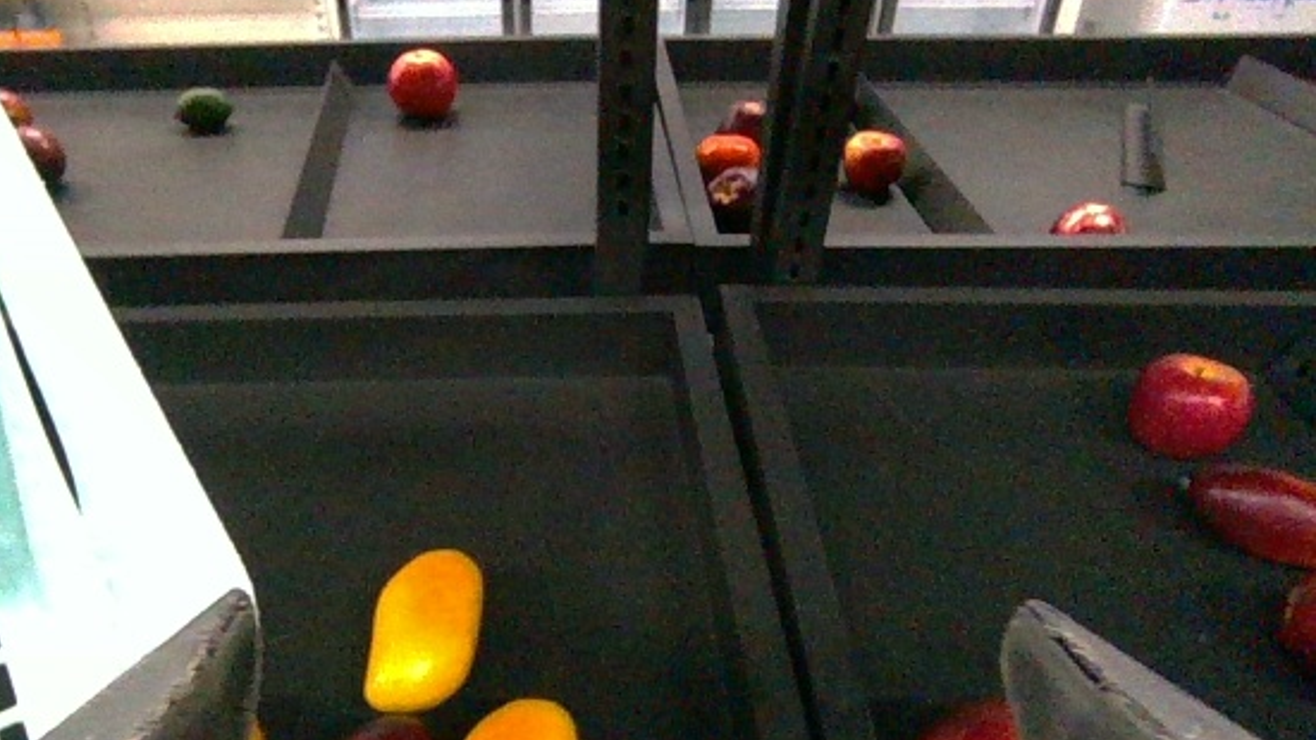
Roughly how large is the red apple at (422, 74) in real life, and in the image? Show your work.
True size ≈ 9.9 cm
Endpoints: (422, 48), (422, 118)
Size in pixels = 118 − 48 = 70 px
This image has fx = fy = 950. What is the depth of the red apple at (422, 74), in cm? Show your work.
Distance from the camera = focal length × true size / size in pixels = 950 × 9.9 / 70 = 134.4 cm
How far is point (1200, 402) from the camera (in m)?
0.712
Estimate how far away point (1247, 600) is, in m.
0.633
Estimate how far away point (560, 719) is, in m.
0.534
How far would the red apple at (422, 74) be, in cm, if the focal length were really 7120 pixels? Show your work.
Distance from the camera = focal length × true size / size in pixels = 7120 × 9.9 / 70 = 1007.0 cm
